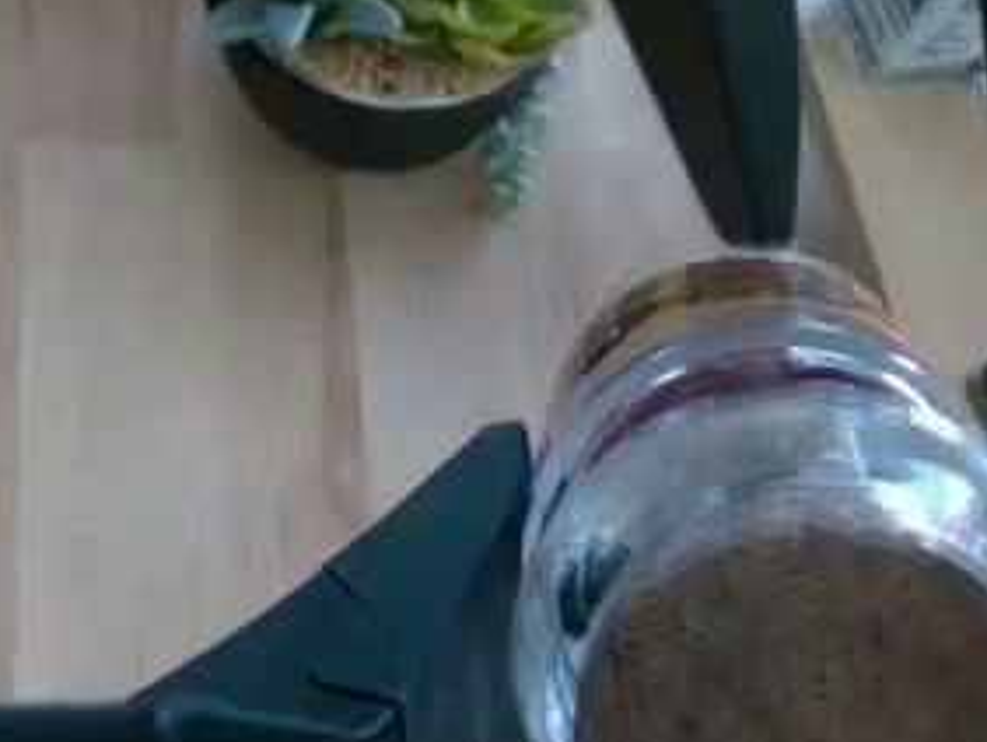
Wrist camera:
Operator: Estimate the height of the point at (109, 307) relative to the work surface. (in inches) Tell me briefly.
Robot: It's 0.0 in up.
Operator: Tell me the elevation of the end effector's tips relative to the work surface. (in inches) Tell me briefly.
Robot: I'd estimate 8.5 in.
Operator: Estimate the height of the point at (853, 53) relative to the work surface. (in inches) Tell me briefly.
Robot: Its height is 1.8 in.
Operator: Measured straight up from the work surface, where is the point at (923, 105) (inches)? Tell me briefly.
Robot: Its height is 1.7 in.
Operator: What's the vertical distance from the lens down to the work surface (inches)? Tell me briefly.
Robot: It's 12.3 in up.
